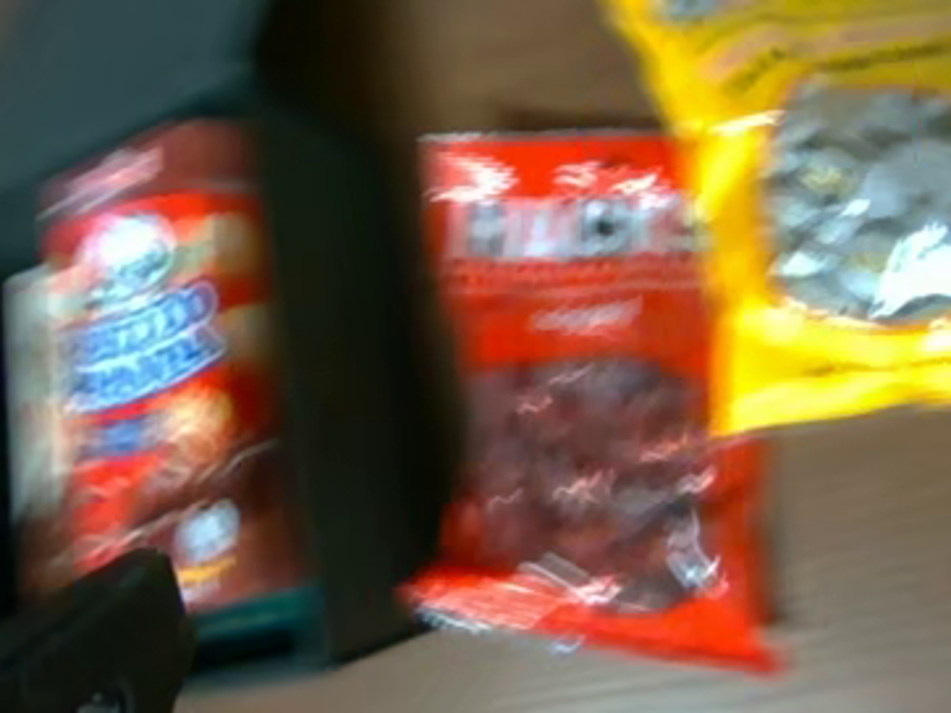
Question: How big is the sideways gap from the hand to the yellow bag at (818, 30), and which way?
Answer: 7.4 cm right

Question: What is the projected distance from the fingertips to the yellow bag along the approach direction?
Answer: about 19.4 cm

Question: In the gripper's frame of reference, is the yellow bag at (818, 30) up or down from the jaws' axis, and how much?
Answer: 3.9 cm up

